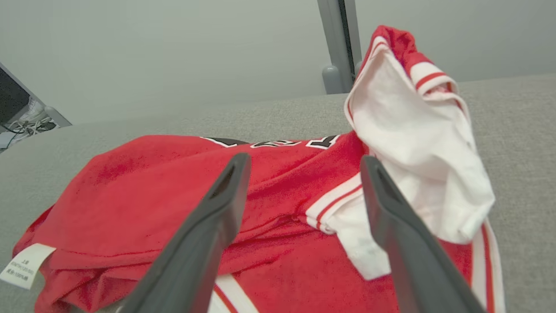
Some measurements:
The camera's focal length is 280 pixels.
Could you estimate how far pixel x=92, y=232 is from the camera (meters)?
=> 0.215 m
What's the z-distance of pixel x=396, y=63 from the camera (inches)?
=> 5.9 in
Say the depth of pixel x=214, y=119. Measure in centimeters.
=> 37.5 cm
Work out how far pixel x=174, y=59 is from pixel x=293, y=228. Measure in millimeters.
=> 628 mm
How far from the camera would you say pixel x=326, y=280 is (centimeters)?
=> 16.5 cm
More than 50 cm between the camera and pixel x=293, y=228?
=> No
